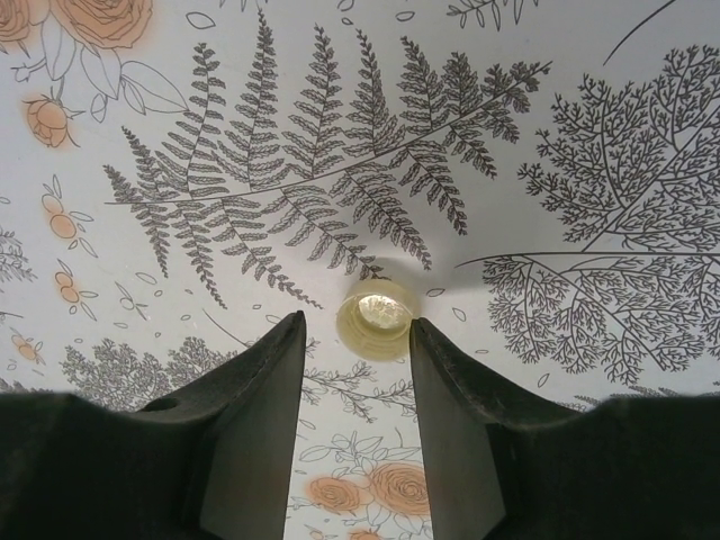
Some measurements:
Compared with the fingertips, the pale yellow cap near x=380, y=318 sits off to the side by 0.9 cm right.
